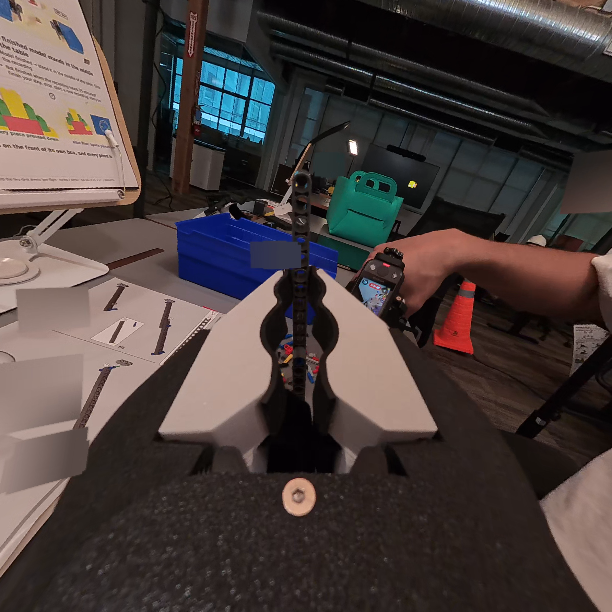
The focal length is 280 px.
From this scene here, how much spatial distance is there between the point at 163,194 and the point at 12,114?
4.19 meters

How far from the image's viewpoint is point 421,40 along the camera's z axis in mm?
4059

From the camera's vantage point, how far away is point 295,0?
13.812ft

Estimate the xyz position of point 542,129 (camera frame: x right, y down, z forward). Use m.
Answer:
(4.192, -3.143, 4.933)

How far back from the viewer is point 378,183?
1.60 metres

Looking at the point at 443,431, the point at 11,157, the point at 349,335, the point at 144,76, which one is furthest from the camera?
the point at 144,76

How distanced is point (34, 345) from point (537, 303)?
0.61 m

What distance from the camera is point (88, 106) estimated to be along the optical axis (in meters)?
0.37

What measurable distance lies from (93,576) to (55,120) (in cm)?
47.4

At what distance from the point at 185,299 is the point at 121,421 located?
42.4 cm

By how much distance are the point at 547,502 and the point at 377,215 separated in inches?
47.57

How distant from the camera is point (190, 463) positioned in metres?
0.06

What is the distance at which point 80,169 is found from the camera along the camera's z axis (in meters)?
0.35

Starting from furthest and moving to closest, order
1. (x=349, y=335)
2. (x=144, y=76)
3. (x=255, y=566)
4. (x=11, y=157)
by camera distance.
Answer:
(x=144, y=76) → (x=11, y=157) → (x=349, y=335) → (x=255, y=566)

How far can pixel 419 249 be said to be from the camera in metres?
0.34

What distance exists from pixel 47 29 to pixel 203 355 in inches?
19.62

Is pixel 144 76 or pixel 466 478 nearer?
pixel 466 478

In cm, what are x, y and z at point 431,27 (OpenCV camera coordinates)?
(173.5, -387.1, 383.5)

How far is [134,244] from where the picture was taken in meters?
0.59

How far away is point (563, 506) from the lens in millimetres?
288

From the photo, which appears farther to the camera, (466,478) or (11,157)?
(11,157)

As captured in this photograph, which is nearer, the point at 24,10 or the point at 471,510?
the point at 471,510

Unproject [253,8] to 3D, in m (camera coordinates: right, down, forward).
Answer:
(-0.843, -4.729, 4.340)
